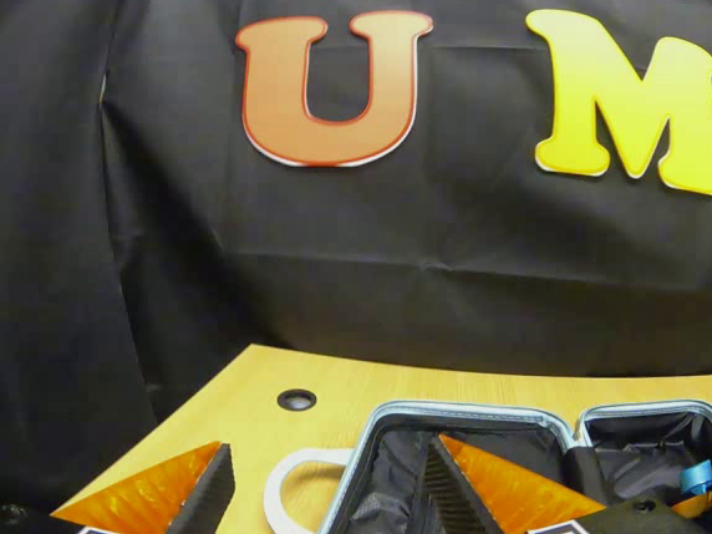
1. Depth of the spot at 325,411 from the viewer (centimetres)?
Roughly 43.9cm from the viewpoint.
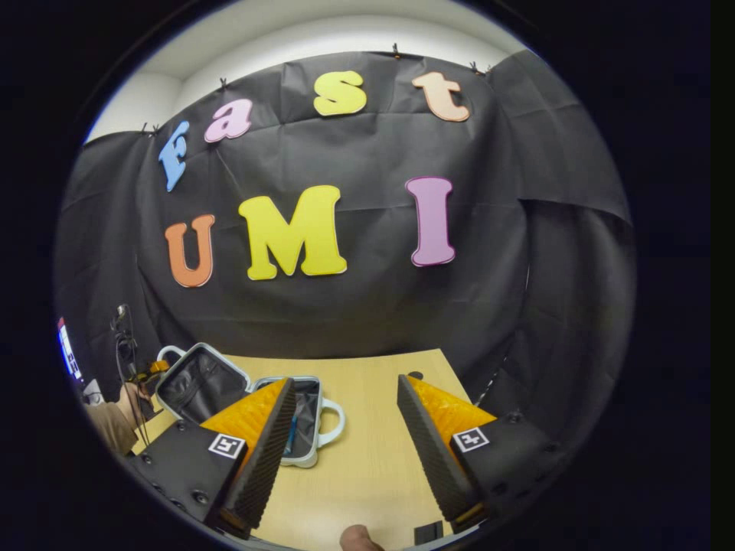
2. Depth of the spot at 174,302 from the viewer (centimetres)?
Roughly 86.2cm from the viewpoint.
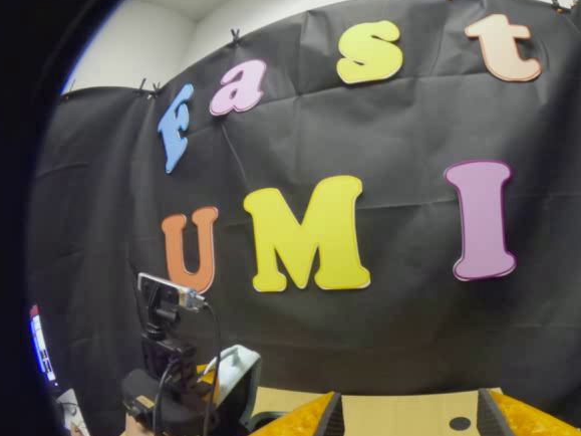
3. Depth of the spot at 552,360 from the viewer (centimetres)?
Roughly 59.4cm from the viewpoint.
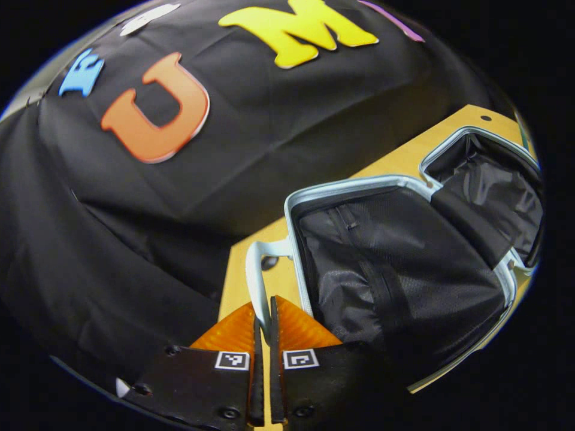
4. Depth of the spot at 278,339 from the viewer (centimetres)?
Roughly 8.1cm from the viewpoint.
